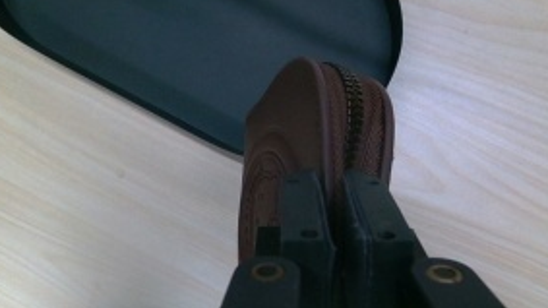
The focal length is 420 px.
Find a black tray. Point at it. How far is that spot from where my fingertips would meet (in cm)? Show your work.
Where the fingertips would meet: pixel (325, 204), depth: about 11.2 cm
Black tray: pixel (179, 22), depth: about 28.6 cm
Forward = object depth - fingertip depth = 28.6 - 11.2 = 17.4 cm
Right of the fingertips: about -8.5 cm
Down from the fingertips: about -11.4 cm
Straight-line distance = sqrt(forward^2 + right^2 + down^2) = sqrt(17.4^2 + (-8.5)^2 + (-11.4)^2) = 22.5 cm
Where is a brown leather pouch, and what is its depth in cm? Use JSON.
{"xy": [318, 119], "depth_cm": 12.7}
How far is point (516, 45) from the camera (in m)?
0.271
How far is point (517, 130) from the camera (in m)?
0.275
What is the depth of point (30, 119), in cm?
29.8
